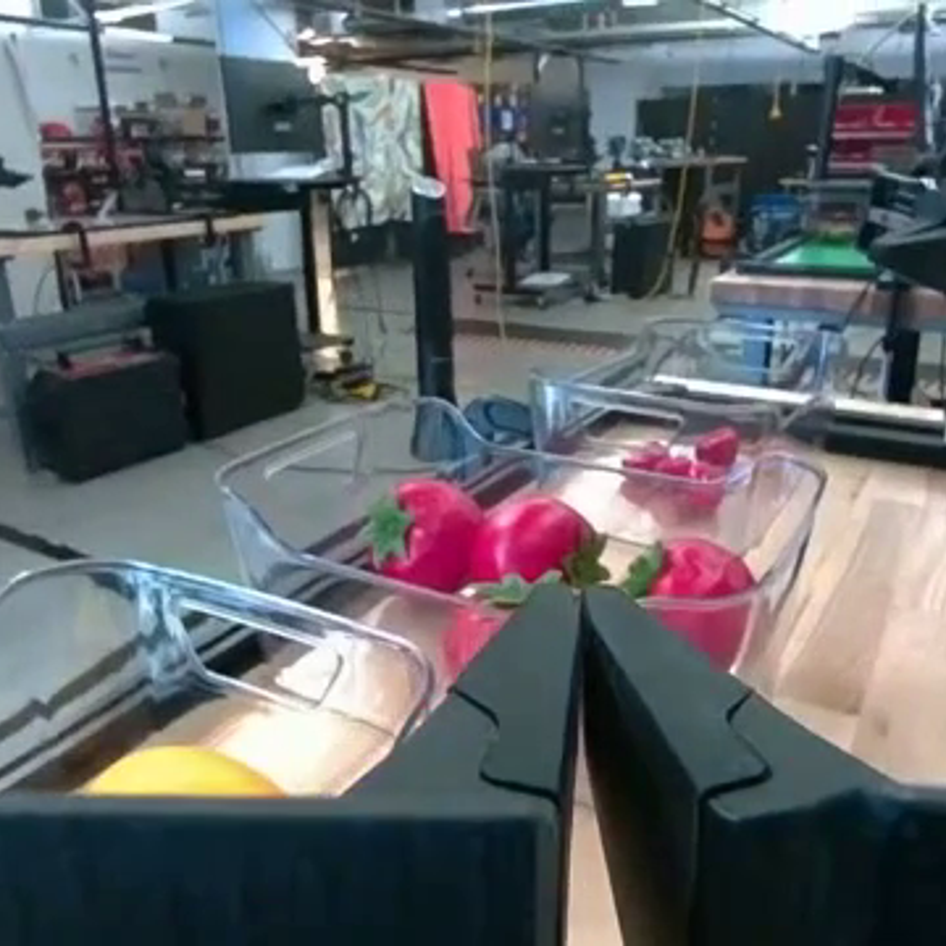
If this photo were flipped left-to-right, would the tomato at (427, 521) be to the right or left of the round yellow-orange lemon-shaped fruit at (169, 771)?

left

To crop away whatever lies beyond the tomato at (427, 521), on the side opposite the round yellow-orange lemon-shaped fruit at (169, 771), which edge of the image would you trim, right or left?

right

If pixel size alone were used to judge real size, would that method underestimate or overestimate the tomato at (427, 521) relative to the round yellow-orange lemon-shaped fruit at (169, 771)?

underestimate

